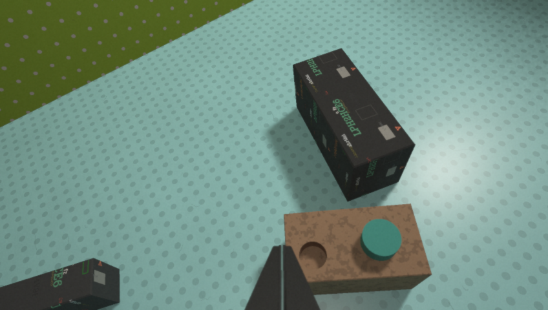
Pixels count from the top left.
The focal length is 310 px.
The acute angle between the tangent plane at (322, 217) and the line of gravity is 90°.
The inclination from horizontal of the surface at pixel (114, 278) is 90°.
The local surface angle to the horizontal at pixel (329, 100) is 0°.
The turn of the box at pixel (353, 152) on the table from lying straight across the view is 71°.
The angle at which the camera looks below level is 57°.
